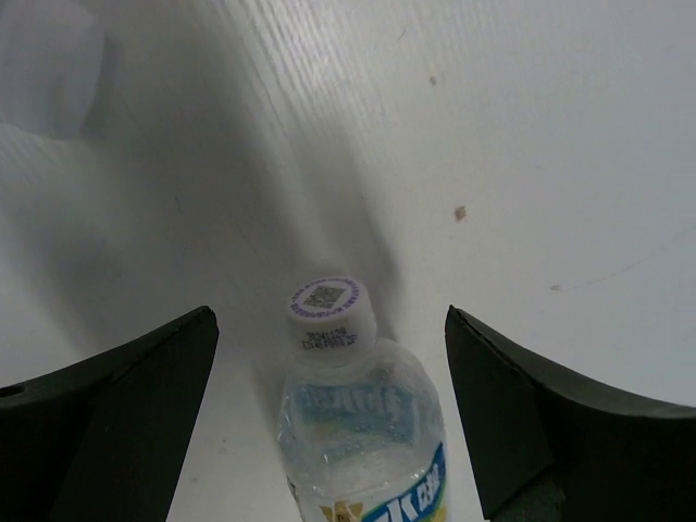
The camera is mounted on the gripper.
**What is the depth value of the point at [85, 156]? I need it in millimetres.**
139

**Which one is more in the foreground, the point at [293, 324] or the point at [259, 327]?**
point at [293, 324]

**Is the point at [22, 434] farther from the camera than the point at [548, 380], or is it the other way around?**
point at [548, 380]

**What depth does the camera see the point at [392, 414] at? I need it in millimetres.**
150

